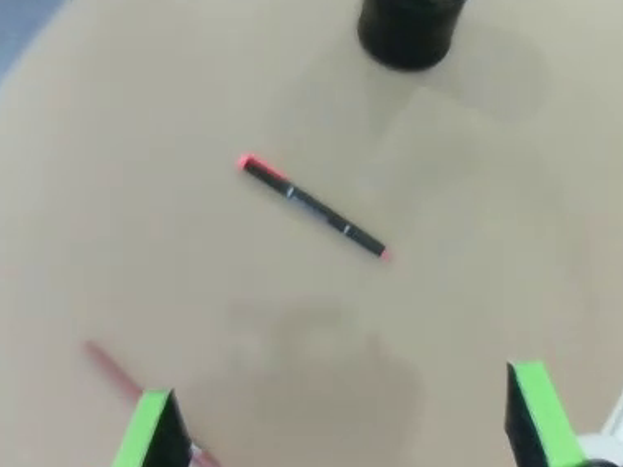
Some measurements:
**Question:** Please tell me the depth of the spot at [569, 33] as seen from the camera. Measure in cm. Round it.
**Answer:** 49

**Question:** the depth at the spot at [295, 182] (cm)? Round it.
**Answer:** 47

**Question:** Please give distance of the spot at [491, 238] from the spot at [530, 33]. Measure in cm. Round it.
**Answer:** 20

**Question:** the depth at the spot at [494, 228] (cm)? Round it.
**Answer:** 46

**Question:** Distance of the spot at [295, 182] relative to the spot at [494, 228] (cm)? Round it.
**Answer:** 16

